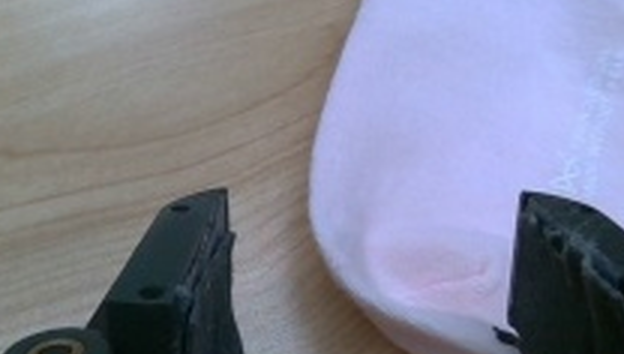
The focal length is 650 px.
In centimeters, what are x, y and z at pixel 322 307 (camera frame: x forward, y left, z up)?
(12.9, -0.2, -2.6)

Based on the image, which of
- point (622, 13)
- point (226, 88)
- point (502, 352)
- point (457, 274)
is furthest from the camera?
point (622, 13)

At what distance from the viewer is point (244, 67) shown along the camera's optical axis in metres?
0.16

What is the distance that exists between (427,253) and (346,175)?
0.078ft

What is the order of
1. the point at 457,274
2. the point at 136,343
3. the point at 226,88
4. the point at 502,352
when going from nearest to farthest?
the point at 136,343
the point at 502,352
the point at 457,274
the point at 226,88

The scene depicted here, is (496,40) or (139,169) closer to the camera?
(139,169)

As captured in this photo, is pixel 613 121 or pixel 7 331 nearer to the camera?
pixel 7 331

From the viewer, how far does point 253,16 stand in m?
0.17

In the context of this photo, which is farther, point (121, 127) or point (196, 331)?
point (121, 127)

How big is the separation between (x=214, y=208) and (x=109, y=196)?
46 mm

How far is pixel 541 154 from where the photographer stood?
156 millimetres

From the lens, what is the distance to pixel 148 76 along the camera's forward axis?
15.1 centimetres

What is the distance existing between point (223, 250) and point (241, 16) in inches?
3.37

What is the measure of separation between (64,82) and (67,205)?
0.03m

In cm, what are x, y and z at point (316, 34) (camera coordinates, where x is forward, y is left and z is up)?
(16.6, -0.1, 3.5)

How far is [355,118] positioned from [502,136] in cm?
3.7

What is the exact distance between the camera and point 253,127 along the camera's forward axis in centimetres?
14.9

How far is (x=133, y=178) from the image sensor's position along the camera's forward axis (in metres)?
0.14

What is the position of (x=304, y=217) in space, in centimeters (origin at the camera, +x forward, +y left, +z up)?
(13.9, 0.2, -0.9)

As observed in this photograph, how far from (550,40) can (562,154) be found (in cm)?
3.7

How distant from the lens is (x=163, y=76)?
5.97 inches

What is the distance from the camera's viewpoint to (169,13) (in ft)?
0.53

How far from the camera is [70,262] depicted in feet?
0.41
